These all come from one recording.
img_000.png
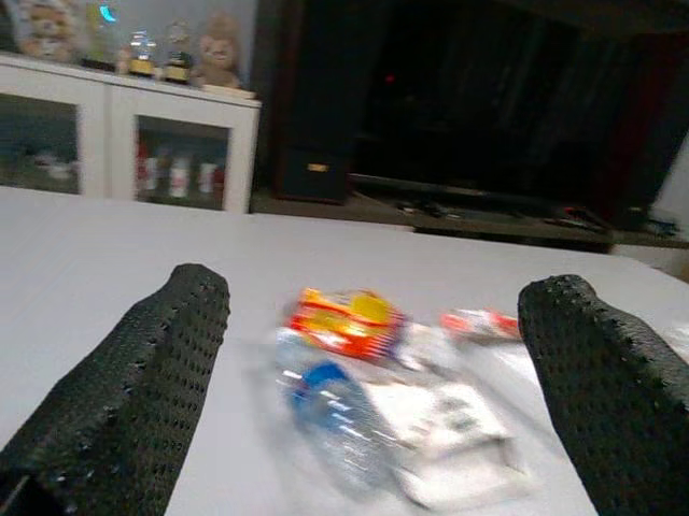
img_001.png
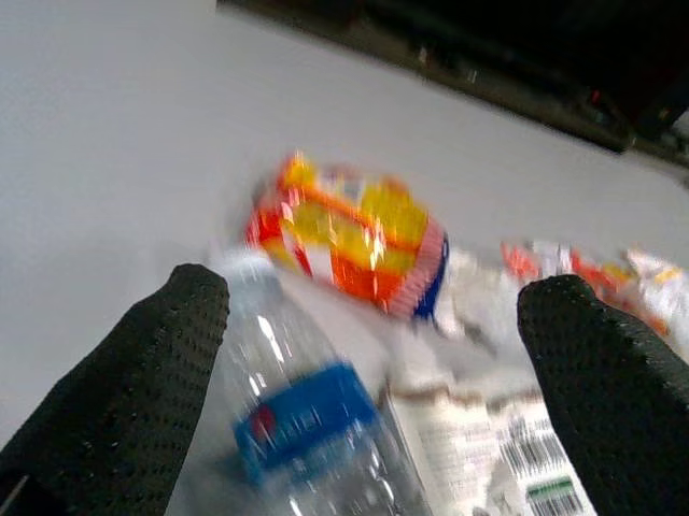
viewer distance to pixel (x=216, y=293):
9.3 cm
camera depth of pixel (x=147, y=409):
6.5 cm
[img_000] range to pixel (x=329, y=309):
49.7 cm
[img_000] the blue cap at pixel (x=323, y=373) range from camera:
34.6 cm
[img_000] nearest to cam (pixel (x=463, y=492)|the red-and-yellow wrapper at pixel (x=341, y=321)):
pixel (x=463, y=492)
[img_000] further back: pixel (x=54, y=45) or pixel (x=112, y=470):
pixel (x=54, y=45)
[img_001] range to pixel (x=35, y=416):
5.7 cm
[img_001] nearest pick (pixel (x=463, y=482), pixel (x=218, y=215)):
pixel (x=463, y=482)
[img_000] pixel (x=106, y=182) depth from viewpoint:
112.8 cm
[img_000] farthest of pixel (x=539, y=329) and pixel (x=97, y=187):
pixel (x=97, y=187)
